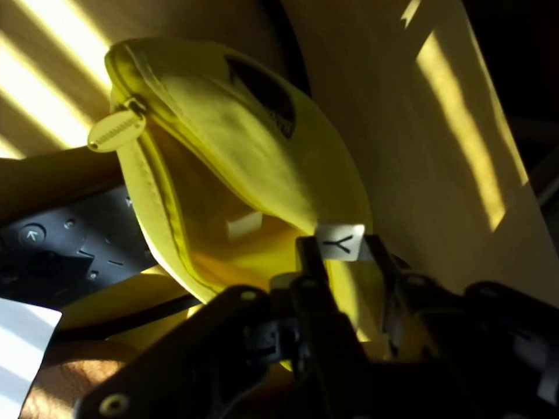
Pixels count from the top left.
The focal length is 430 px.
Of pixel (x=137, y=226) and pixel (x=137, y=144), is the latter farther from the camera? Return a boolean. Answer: False
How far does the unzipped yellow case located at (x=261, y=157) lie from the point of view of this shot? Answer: 0.161 meters
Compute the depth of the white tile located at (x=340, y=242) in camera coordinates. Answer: 0.165 meters
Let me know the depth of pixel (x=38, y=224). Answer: 0.163 meters
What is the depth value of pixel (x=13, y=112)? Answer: 0.169 meters
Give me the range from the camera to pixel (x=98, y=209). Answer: 0.175 meters
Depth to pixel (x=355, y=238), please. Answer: 0.165 meters
